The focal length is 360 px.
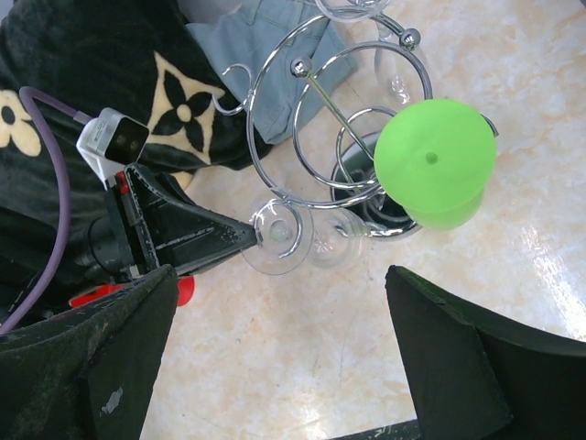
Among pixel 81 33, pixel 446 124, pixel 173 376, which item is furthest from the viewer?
pixel 173 376

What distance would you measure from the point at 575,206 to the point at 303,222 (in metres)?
0.329

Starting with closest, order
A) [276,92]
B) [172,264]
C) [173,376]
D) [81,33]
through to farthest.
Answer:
1. [172,264]
2. [81,33]
3. [276,92]
4. [173,376]

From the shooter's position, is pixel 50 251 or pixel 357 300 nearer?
pixel 50 251

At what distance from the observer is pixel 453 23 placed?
0.470 m

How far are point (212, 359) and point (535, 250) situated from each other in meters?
0.481

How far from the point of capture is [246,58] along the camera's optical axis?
0.556 m

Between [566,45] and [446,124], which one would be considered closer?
[446,124]

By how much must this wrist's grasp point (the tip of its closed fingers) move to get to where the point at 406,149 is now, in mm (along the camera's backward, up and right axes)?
(-93, 70, 81)

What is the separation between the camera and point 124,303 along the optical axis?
101 millimetres

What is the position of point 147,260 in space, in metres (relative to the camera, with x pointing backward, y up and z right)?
(-0.280, -0.029, -0.113)

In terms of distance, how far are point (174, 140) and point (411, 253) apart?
363 millimetres

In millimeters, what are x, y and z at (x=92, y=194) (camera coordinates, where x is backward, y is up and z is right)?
(-575, 46, -323)

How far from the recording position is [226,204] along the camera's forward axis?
1.959 feet

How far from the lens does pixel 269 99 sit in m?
0.533

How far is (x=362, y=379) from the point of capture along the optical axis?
476mm

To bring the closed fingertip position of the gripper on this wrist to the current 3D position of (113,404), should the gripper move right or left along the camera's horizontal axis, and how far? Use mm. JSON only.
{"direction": "left", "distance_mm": 44}

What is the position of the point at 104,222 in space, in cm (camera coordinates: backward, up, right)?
(-30.5, 0.1, -16.1)

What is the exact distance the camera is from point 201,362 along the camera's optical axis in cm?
58.8

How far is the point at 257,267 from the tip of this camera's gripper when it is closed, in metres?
0.139

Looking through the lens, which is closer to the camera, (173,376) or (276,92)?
(276,92)

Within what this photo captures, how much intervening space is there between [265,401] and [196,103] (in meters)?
0.446

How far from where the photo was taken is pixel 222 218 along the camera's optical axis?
28.6 cm

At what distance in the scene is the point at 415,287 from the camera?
118mm

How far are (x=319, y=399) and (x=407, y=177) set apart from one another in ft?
1.247

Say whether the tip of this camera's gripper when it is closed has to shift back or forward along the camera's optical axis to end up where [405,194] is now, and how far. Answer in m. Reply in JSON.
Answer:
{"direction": "forward", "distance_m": 0.090}

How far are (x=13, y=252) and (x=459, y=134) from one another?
12.84 inches
